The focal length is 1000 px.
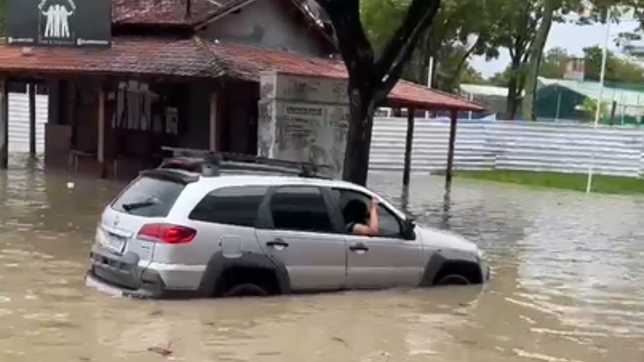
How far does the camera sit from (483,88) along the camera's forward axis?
7956 cm

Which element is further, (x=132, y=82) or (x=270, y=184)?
(x=132, y=82)

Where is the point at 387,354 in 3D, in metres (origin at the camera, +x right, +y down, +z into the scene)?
(0.58, 1.52, 8.83)

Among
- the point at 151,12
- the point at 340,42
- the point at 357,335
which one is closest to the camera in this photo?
the point at 357,335

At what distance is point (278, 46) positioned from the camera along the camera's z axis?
2917 centimetres

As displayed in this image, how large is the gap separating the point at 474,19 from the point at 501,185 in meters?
17.0

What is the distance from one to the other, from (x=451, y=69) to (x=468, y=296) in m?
51.3

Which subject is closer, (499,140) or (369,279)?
(369,279)

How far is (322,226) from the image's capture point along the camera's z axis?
1069 centimetres

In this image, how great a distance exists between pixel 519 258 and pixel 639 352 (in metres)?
6.37

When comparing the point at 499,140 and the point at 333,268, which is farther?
the point at 499,140

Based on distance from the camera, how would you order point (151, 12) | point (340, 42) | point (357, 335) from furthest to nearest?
point (151, 12) → point (340, 42) → point (357, 335)

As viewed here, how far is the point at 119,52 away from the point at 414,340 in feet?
57.8

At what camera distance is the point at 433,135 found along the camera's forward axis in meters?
36.3

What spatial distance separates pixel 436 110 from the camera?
31.0 m

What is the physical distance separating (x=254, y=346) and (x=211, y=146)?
15.7 m

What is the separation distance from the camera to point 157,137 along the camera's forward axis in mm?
27812

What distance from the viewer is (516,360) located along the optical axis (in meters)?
9.01

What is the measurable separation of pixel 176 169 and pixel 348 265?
83.2 inches

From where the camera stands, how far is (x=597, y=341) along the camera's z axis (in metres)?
10.1

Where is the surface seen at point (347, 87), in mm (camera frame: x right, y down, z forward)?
(498, -1833, 19609)

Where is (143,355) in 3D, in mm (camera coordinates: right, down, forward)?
(-1474, 1436, 8273)

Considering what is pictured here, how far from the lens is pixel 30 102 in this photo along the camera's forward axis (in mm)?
34438
